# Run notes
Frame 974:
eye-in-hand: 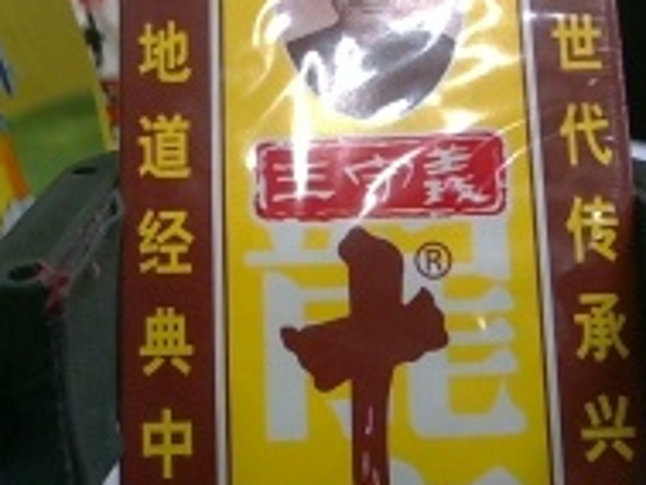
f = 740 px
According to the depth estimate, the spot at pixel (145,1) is 0.08 metres from the camera.
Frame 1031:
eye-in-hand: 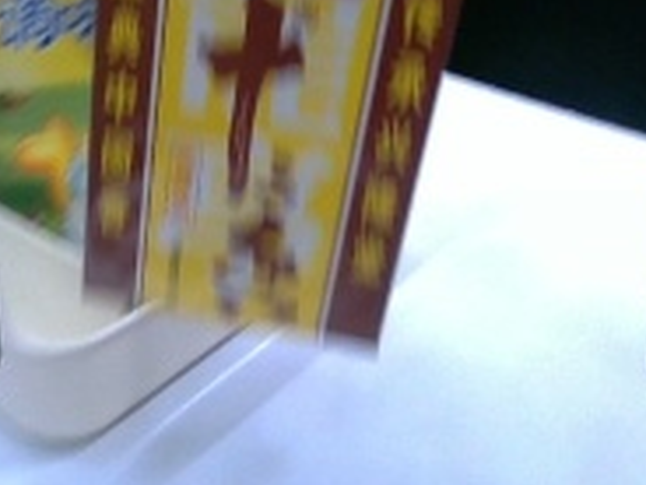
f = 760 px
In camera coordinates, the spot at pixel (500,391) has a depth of 0.30 metres.
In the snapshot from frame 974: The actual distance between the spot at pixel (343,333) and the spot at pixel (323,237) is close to 0.01 metres.
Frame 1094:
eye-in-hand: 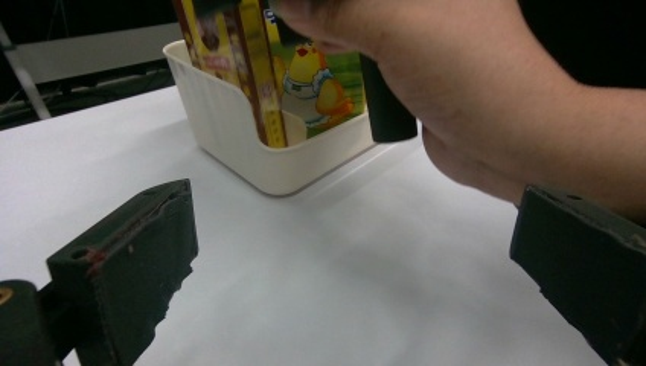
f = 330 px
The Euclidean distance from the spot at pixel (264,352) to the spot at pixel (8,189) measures 0.25 metres.
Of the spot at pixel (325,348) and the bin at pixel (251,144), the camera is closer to the spot at pixel (325,348).
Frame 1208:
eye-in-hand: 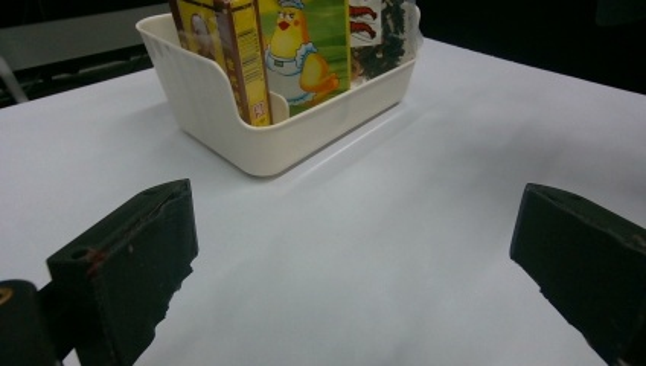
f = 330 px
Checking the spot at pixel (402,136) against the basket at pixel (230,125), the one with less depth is the basket at pixel (230,125).
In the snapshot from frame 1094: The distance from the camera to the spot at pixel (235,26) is 0.19 metres.
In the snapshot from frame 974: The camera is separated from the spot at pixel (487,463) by 0.08 metres.
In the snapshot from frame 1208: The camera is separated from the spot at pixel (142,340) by 0.06 metres.
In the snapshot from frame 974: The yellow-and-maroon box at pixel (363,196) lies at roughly 0.08 metres from the camera.
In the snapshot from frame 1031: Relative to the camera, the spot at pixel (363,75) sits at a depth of 0.13 metres.
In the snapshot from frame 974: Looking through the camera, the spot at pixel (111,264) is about 0.07 metres away.
